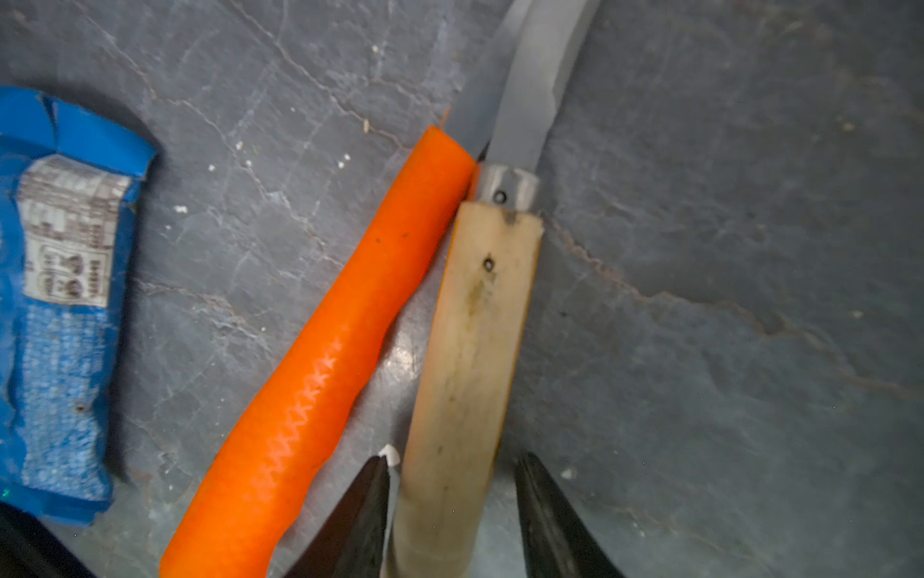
Prompt: In the camera's image, would moving the blue snack packet at (75,163) straight to the right head it toward the orange-handled sickle?
Response: Yes

Prompt: If the blue snack packet at (75,163) is struck on the side facing toward the orange-handled sickle, which way does it get knocked from the camera's view, left or right?
Response: Left

